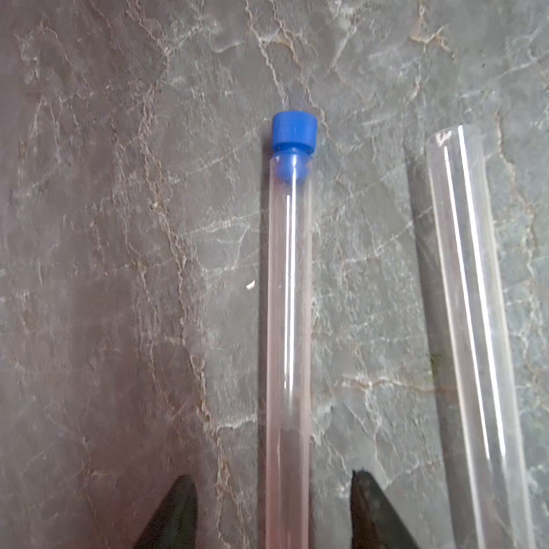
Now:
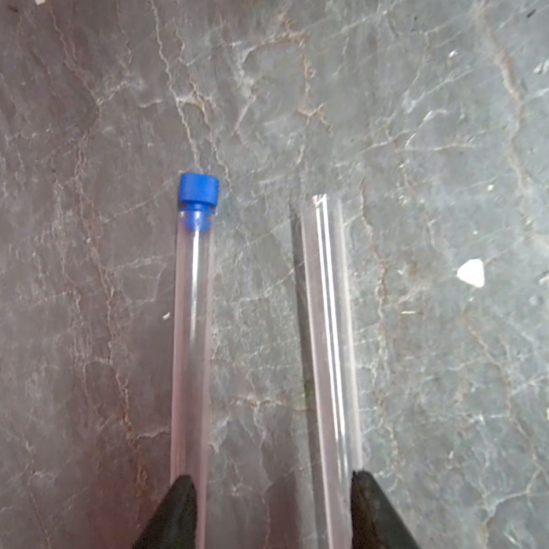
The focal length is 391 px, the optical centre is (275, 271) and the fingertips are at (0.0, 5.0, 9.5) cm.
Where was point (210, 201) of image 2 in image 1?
[308, 144]
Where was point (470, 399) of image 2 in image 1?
out of view
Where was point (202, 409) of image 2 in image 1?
[300, 393]
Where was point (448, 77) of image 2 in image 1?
out of view
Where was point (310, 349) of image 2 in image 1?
[440, 316]
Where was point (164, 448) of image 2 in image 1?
[251, 441]
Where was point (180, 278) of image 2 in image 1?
[267, 240]
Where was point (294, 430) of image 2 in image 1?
[418, 415]
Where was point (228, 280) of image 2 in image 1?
[328, 239]
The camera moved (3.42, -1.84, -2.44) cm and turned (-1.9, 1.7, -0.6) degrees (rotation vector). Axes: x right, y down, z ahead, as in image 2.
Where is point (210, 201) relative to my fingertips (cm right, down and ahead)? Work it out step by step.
Same point in image 1: (308, 144)
Lens distortion: small
With the camera's turn undone = (308, 144) rotated by (1.9, -1.7, 0.6) degrees = (298, 130)
Shift in x = 298 − 210 = 88 px
Pixels from centre = 298 − 275 = 23 px
Depth = (focal length × move right − pixels from centre × move ahead) ÷ shift = (391 × 3.42 − 23 × (-2.44)) ÷ 88 = (1337.22 − (-56.12)) ÷ 88 = 1393.34 ÷ 88 = 15.8 cm
Right of the camera ≈ -2.7 cm
Down from the camera ≈ -2.7 cm
From the fingertips = (right, down, depth) − fingertips = (-2.7, -2.7, 15.8) − (0.0, 5.0, 9.5) = (-2.7, -7.7, 6.3) cm
Between the fingers? no
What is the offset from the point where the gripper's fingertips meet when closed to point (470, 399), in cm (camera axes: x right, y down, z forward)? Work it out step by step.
Same point in image 1: out of view, so can't triangulate
Estimated depth ≈ 13.2 cm
Right of the camera ≈ 6.6 cm
Down from the camera ≈ 4.0 cm
From the fingertips = (right, down, depth) − fingertips = (6.6, 4.0, 13.2) − (0.0, 5.0, 9.5) = (6.6, -1.0, 3.7) cm
Between the fingers? no
